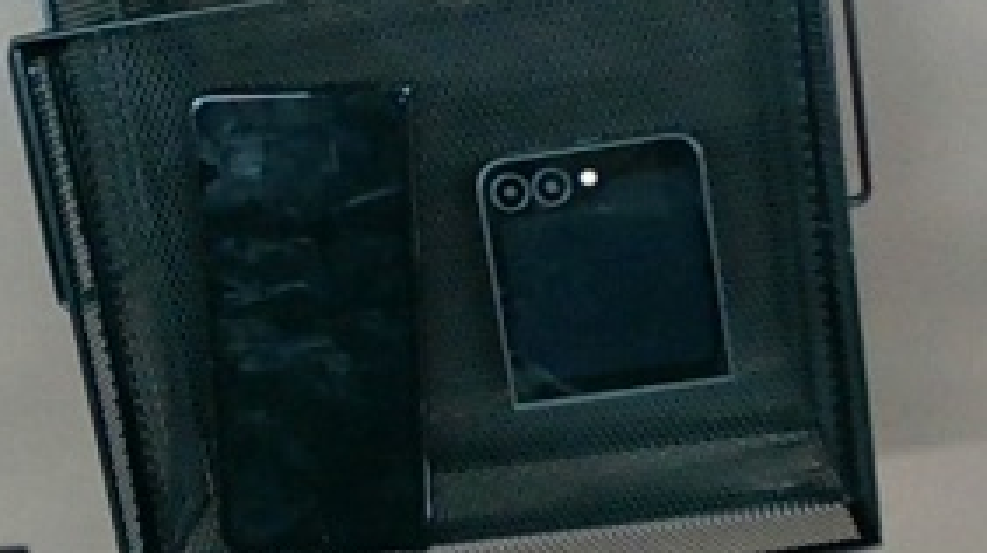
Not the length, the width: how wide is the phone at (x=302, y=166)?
6.6 centimeters.
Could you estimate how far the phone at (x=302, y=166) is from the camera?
43.1 centimeters.
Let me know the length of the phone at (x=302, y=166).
15.4 centimeters.
